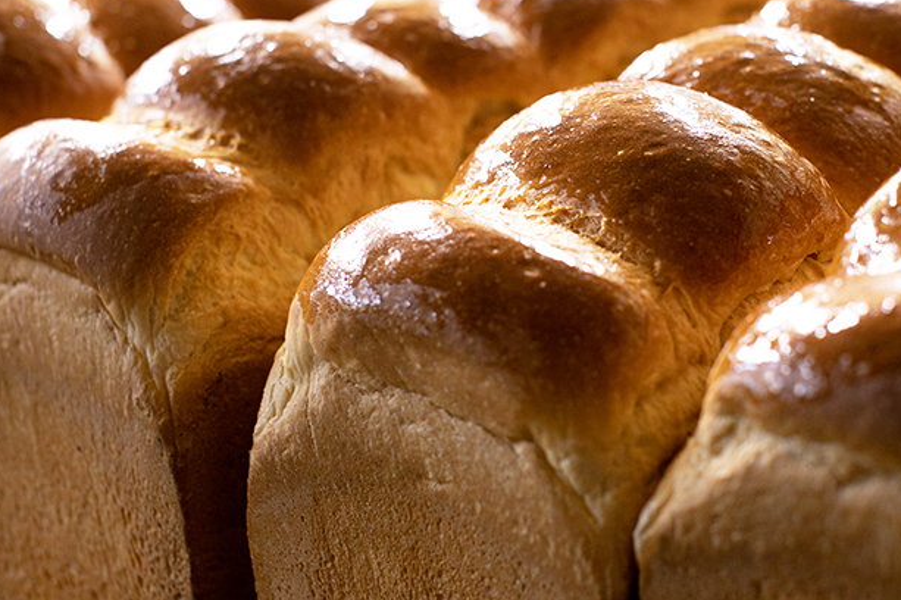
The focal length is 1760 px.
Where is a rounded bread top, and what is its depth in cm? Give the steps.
Position in the image: (660, 184)
Opposite edges: (484, 143), (842, 228)
Apparent size = √((842 - 484)² + (228 - 143)²) = 368 px
Actual size ≈ 11.5 cm
Distance from the camera = focal length · actual size / apparent size = 1760 · 11.5 / 368 = 55.0 cm
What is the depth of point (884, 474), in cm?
45.3
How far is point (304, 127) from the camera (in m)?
0.632
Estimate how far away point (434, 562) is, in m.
0.546
